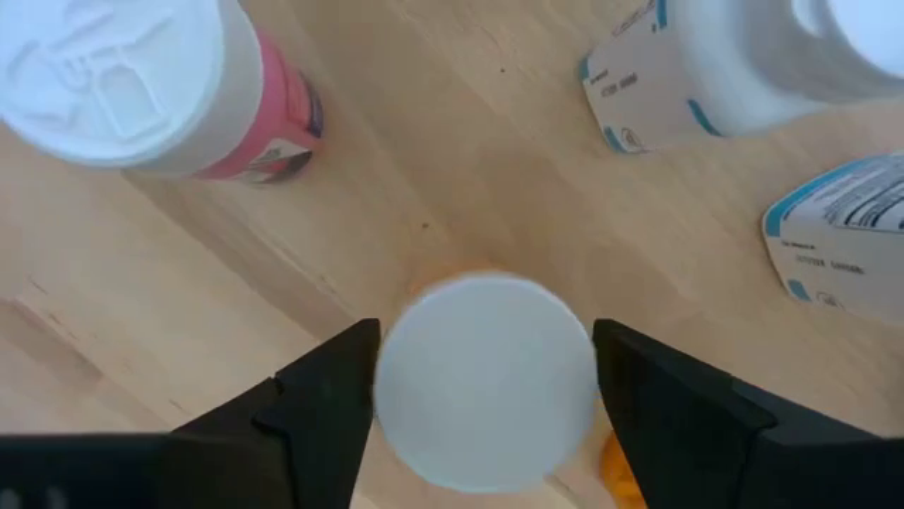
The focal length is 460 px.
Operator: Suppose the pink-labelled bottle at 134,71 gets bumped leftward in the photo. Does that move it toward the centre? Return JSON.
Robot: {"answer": "no"}
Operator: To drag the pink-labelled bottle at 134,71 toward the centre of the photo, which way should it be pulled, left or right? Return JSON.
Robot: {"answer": "right"}
